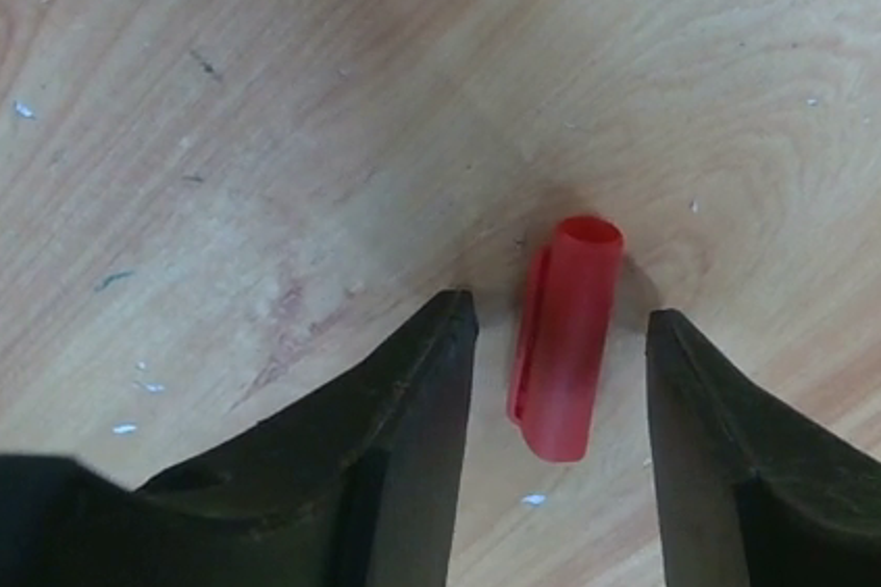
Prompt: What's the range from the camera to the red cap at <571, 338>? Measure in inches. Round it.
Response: It's roughly 6 in from the lens.

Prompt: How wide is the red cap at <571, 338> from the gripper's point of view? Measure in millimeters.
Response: Around 14 mm, I'd say.

